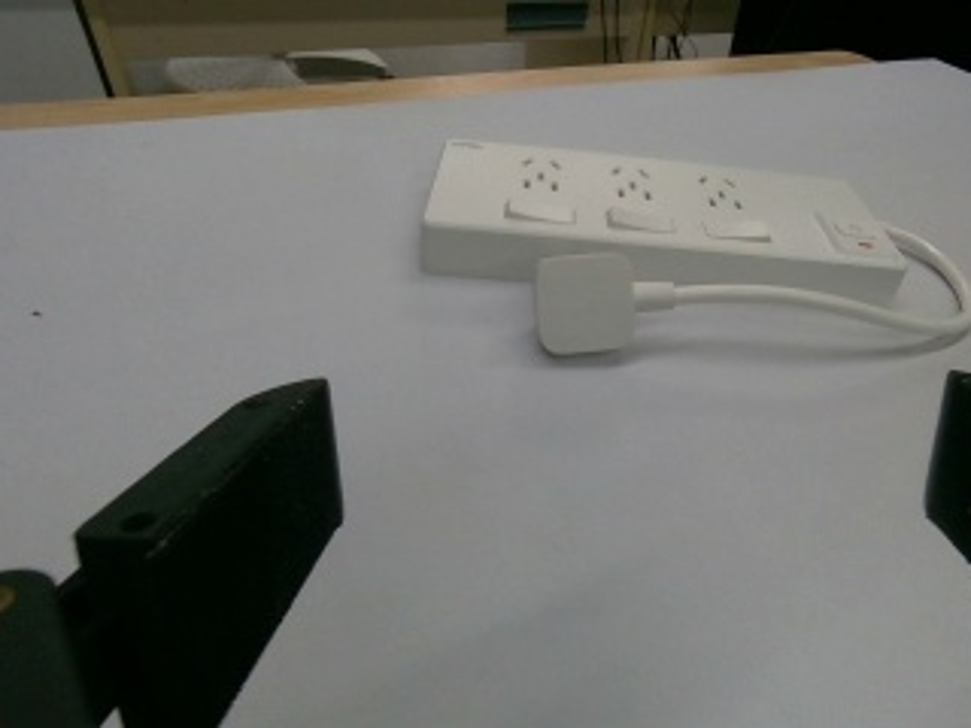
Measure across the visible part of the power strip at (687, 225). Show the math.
Physical size ≈ 21.0 cm
Edges: (428, 205), (891, 241)
Size in pixels = √((891 - 428)² + (241 - 205)²) = 464 px
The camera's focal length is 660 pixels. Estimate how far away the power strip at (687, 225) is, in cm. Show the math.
Distance from the camera = focal length · physical size / size in pixels = 660 · 21.0 / 464 = 29.9 cm
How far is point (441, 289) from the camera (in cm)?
27.6
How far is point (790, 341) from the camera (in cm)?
27.7
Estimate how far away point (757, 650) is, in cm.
17.2
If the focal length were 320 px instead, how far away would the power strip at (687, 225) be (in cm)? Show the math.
Distance from the camera = focal length · physical size / size in pixels = 320 · 21.0 / 464 = 14.5 cm
